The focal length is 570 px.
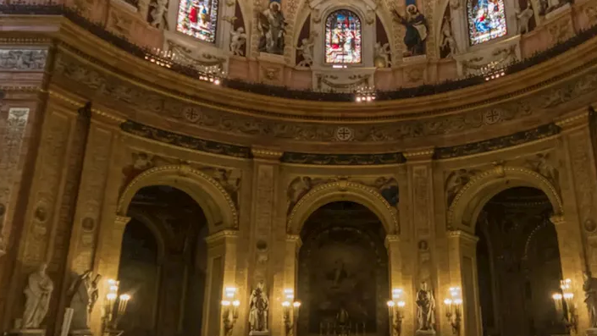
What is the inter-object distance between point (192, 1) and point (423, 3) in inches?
342

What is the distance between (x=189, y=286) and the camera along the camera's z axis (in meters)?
23.3

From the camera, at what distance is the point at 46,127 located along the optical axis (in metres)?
15.8

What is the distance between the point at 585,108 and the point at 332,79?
896cm

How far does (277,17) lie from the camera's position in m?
21.3

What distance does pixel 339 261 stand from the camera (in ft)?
81.1

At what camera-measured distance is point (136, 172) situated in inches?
712

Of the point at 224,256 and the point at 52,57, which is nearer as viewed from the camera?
the point at 52,57

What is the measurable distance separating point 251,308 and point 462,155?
8.59m

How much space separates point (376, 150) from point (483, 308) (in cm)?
840

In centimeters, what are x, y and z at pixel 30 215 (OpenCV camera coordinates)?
(-668, 115, 1508)

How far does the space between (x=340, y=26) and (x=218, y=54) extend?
16.8ft

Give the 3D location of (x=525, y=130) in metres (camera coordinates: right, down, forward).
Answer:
(7.34, -1.20, 17.97)

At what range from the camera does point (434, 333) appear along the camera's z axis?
18.1 m

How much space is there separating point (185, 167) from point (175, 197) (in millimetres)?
4736

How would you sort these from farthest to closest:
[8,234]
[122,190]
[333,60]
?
[333,60] > [122,190] > [8,234]

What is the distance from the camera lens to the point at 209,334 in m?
19.2

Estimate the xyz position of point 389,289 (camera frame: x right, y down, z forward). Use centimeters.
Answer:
(378, 499, 2385)

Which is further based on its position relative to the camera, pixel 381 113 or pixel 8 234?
pixel 381 113

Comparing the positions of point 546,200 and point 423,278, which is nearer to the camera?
point 423,278

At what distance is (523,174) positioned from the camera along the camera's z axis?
17992 millimetres

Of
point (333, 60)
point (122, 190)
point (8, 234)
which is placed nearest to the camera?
point (8, 234)

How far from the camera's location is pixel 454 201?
751 inches
